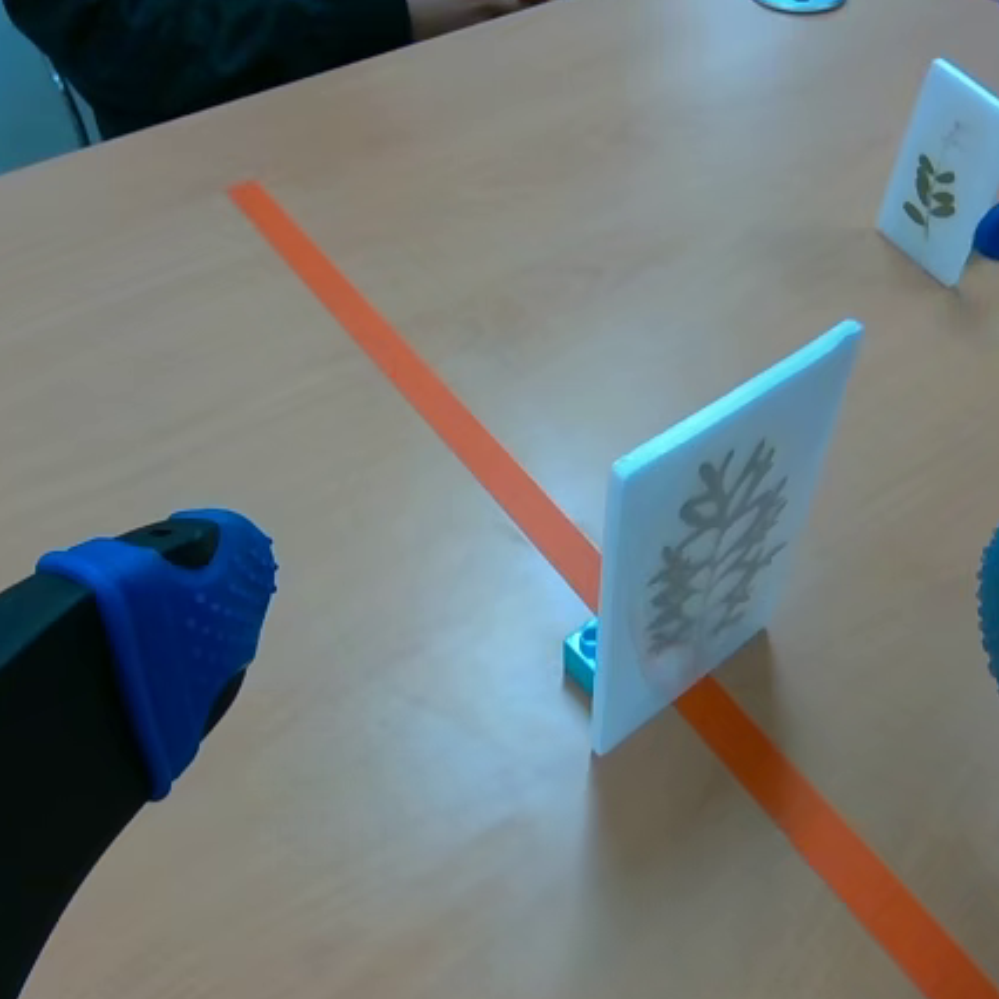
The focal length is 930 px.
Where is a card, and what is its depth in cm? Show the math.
Position in the image: (960, 139)
Opposite edges: (912, 258), (981, 86)
Size in the image = sqrt((981 - 912)**2 + (258 - 86)**2) = 185 px
Real size ~ 8.8 cm
Depth = focal length * real size / size in the image = 930 * 8.8 / 185 = 44.2 cm
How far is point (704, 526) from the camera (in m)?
0.262
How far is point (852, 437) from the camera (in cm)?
40.9
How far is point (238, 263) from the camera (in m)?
0.476
